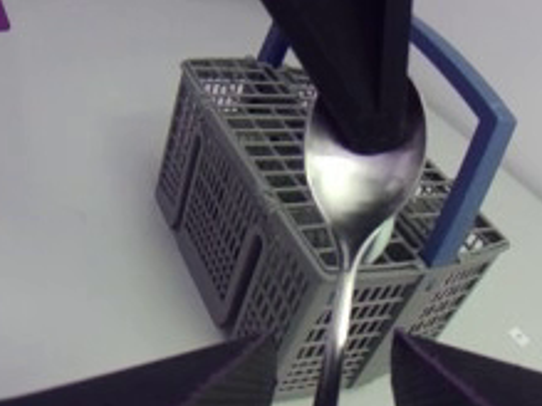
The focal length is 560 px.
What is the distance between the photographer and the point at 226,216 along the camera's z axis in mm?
346

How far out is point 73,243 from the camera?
1.275 ft

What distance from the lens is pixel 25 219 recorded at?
0.392m

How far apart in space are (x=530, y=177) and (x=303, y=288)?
1.801ft

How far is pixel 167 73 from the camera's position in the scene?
0.645 m

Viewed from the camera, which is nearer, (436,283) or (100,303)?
(436,283)

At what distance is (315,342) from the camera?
0.298m

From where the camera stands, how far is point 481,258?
31.2 cm

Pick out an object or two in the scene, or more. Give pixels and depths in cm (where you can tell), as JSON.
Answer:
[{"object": "spoon", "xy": [342, 325]}, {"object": "basket", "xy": [313, 251], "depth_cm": 26.7}]

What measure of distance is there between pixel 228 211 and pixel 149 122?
0.786 ft

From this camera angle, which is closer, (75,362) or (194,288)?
(75,362)

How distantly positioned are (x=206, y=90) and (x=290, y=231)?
140 mm

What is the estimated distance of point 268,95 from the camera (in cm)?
39.0

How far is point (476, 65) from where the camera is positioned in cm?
74.7

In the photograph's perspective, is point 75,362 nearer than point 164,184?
Yes

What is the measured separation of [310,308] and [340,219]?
0.151 m

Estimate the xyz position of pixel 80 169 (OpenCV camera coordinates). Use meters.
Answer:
(-0.162, -0.028, 0.457)

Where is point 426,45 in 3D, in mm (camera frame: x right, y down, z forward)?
(80, -83, 279)
